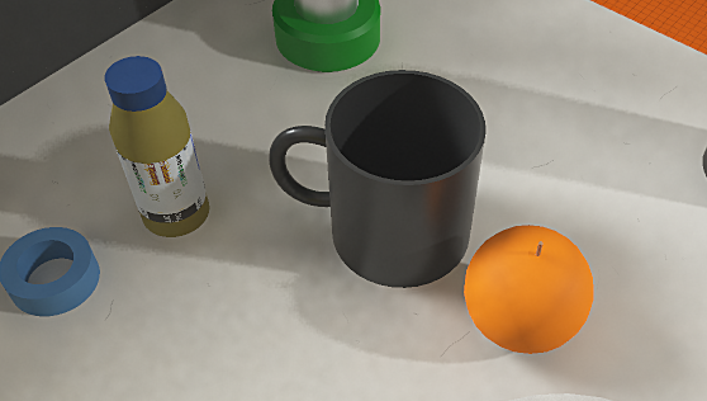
(1) What's the range from the camera to the bottle at (156, 149), in inches? Leave out the unit.
Solution: 18.2
(2) checking depth order, the spot at (65, 311) or the spot at (518, 303) nearer the camera?
Solution: spot at (518, 303)
(3) Is the spot at (156, 169) less than 42 inches out from the lens?
Solution: yes
(4) Compare the depth of the spot at (541, 262) and the spot at (430, 174); which is closer to the camera?
Solution: spot at (541, 262)
(5) If I'm looking through this camera, how far away is the spot at (140, 168), in inches? Leave out the unit.
Solution: 18.7
(6) Find the real distance, not the image one, between the spot at (513, 284) and the bottle at (156, 149). [inches] Leave out the unit.
Solution: 8.4
